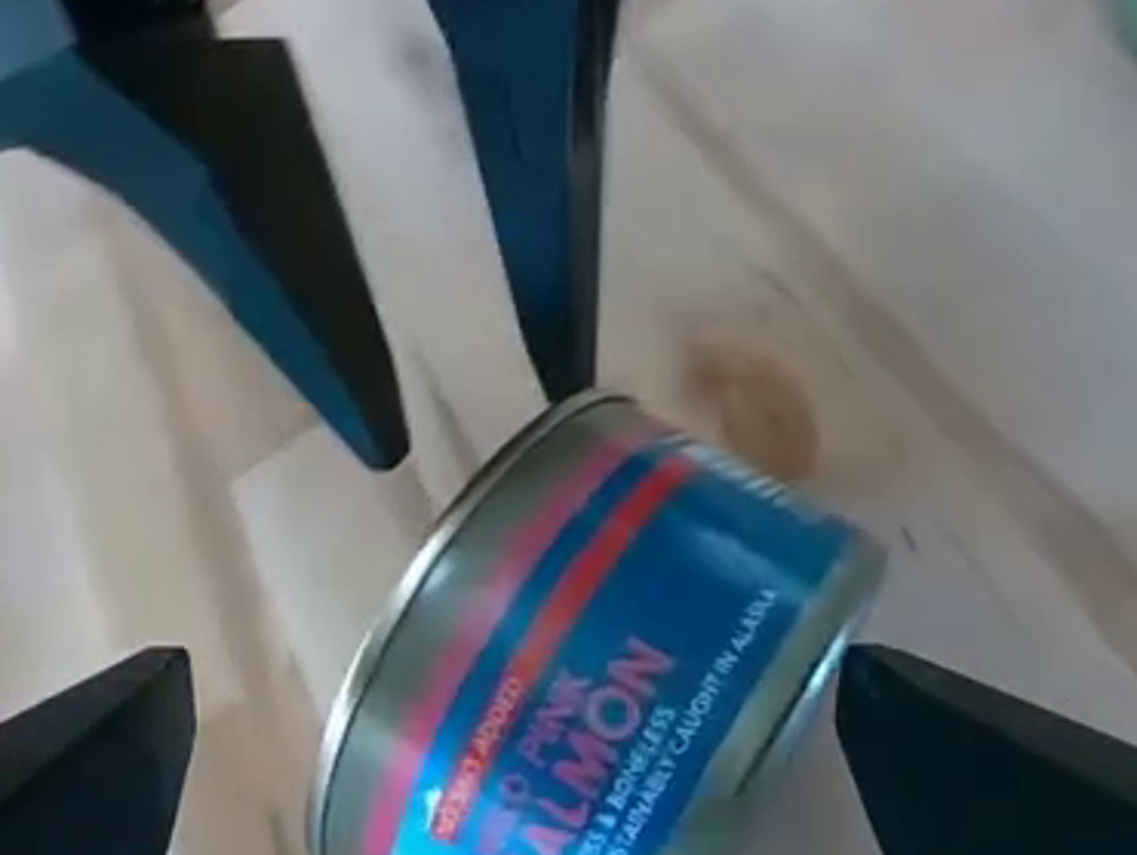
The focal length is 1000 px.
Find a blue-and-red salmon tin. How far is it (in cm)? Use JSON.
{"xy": [609, 699], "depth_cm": 10.7}
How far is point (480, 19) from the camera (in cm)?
11.7
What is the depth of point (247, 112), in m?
0.152
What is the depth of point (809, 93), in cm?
20.8
